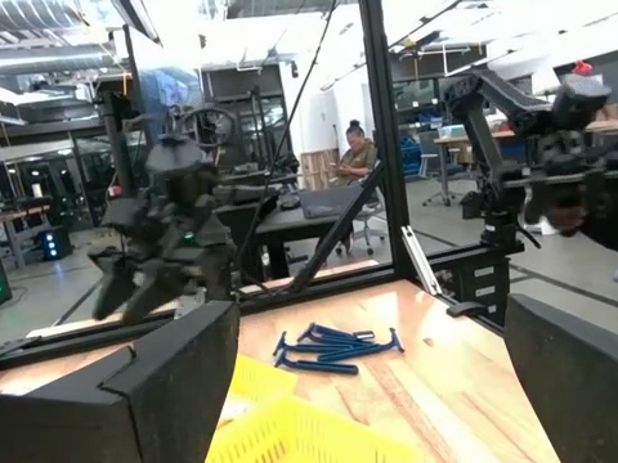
Q: Judging from the image, how far is pixel [381, 342] from pixel [148, 281] (millimetres)? Number only.
A: 315
Q: Is pixel [171, 261] out past 250 millimeters from the camera?
A: yes
Q: Let me know the depth of pixel [381, 342]. Report lengths in millimetres. Number only.
A: 576
Q: What is the depth value of pixel [589, 295] (millimetres)? Number only.
A: 2421
Q: Tell me if pixel [348, 89] is nearer to the camera than 9900 millimeters.
A: yes
